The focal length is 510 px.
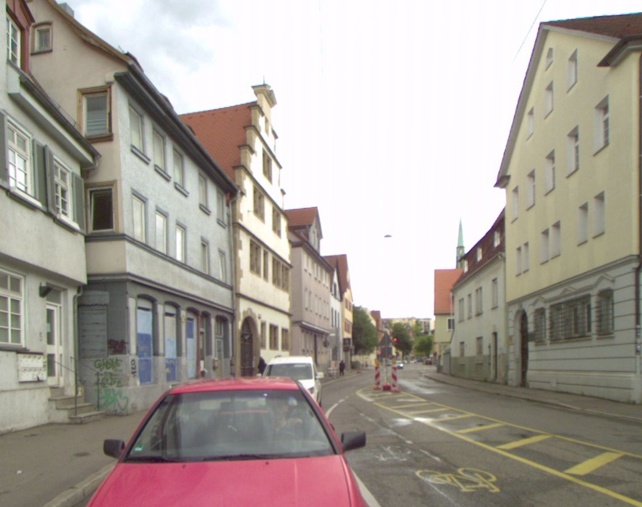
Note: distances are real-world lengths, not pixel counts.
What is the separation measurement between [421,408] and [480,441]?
706 cm

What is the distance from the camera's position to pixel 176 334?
56.9 ft

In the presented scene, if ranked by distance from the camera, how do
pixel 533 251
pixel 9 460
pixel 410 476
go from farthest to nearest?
pixel 533 251 > pixel 9 460 > pixel 410 476

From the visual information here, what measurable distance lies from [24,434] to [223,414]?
891 centimetres

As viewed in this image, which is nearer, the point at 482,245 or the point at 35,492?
the point at 35,492

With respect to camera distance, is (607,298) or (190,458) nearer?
(190,458)

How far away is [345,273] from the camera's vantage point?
62086 mm

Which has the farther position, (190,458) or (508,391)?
(508,391)

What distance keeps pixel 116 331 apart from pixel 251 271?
12.7 metres

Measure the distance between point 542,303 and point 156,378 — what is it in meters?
17.1

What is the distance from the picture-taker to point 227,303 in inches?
901

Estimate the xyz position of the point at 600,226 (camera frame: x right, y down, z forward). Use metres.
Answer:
(9.53, -0.73, 19.02)

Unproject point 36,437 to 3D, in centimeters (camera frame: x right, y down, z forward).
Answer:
(-599, 377, 973)

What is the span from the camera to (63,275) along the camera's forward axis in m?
12.2

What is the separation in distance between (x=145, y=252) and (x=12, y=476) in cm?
964

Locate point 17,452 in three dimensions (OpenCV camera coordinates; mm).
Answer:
(-5393, 3436, 8130)

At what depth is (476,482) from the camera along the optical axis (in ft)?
21.4

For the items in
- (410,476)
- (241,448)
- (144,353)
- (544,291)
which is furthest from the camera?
(544,291)

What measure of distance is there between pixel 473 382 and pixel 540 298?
33.7 ft

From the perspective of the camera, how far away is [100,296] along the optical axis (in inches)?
549

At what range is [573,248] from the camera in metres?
20.6

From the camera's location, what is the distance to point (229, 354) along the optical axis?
22.8m

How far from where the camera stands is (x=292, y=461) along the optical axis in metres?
3.91
